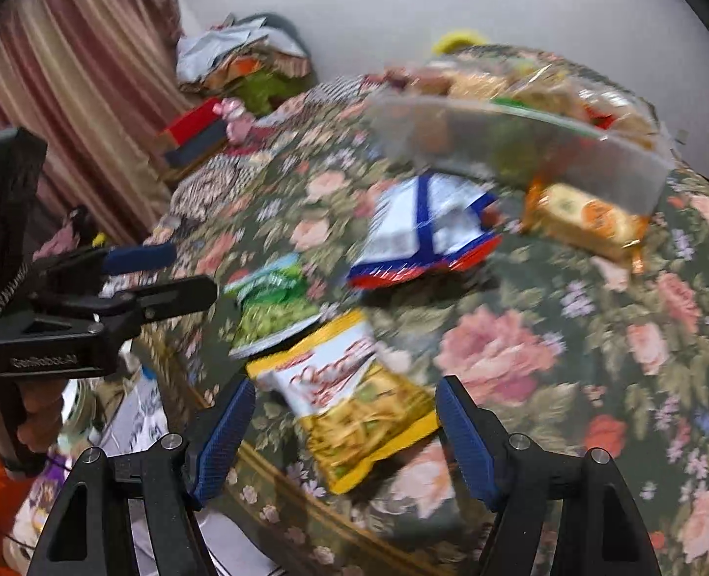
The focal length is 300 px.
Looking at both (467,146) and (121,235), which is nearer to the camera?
(467,146)

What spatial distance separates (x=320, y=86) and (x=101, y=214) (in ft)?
3.876

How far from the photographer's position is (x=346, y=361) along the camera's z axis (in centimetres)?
12.0

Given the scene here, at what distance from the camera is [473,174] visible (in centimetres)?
21.6

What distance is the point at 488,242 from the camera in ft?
0.435

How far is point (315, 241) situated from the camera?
0.214 metres

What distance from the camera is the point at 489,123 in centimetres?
17.3

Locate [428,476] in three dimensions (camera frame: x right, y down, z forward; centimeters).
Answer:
(3.1, 7.6, 10.3)

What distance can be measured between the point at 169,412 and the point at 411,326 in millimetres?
167

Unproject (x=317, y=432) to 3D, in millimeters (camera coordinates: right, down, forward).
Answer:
(-13, 53, 102)

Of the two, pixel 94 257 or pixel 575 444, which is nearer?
pixel 575 444

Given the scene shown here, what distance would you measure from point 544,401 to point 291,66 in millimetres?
1729

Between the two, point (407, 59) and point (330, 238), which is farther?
point (407, 59)

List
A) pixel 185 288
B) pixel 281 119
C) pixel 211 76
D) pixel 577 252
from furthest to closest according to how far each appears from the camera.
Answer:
pixel 211 76 → pixel 281 119 → pixel 577 252 → pixel 185 288

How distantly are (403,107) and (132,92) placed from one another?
68.97 inches

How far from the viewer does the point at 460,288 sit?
15.6 centimetres

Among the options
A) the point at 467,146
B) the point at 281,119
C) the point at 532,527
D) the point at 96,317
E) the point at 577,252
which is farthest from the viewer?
the point at 281,119

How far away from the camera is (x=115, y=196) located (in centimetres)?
113.4

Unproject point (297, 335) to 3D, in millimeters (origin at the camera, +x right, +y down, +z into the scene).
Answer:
(-28, 23, 147)

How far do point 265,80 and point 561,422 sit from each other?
1696mm

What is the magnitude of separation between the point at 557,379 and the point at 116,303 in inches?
7.46

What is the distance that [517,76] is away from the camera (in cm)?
16.2

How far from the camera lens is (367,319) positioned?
16.0cm
